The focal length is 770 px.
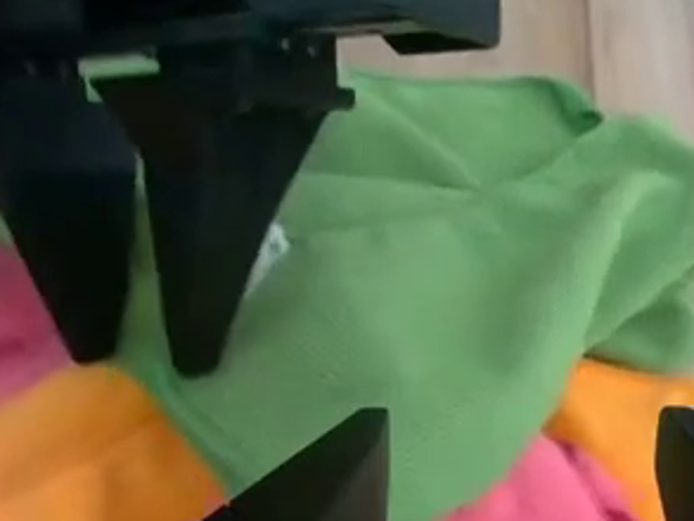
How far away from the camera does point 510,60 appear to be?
0.379 m

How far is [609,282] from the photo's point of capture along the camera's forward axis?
0.268m

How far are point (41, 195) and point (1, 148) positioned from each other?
14mm

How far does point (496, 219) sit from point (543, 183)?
0.040 meters

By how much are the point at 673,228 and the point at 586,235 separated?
1.83 inches

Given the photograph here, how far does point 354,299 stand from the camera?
8.37 inches

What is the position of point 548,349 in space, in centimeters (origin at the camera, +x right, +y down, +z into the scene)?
(5.9, 2.6, 21.7)

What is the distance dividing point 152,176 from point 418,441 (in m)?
0.087

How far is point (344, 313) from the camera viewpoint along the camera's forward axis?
0.208 metres

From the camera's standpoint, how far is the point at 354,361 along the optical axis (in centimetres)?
19.7

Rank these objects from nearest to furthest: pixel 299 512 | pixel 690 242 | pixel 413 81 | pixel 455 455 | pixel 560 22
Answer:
1. pixel 299 512
2. pixel 455 455
3. pixel 690 242
4. pixel 413 81
5. pixel 560 22

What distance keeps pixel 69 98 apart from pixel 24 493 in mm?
102

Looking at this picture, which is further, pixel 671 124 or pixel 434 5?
pixel 671 124

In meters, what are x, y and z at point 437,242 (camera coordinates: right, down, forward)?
(0.030, -0.006, 0.252)

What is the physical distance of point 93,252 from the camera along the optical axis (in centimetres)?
21.5

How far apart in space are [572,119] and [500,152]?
1.68 inches

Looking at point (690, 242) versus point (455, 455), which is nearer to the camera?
point (455, 455)

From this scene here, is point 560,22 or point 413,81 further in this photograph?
point 560,22

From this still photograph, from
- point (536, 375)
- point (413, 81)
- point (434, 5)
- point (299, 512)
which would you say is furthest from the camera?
point (413, 81)

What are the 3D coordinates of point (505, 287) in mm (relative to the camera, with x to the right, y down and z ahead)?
(51, 9, 242)

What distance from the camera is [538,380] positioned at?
0.209 meters

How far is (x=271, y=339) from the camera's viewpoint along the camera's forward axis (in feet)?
0.669

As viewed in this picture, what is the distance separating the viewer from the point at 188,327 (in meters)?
0.189
